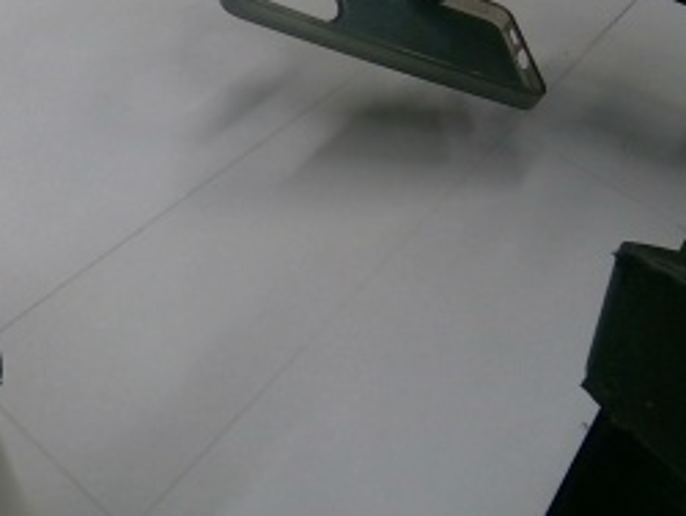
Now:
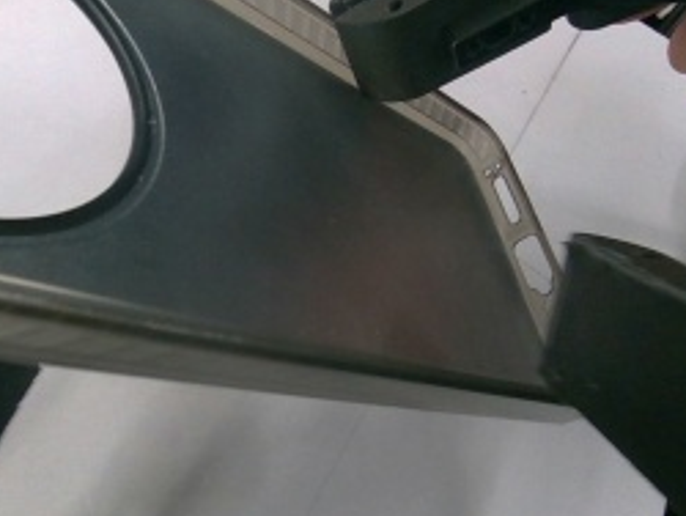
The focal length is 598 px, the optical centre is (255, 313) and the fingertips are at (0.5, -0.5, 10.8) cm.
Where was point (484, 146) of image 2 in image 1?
[503, 18]
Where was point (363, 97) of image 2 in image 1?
[432, 3]
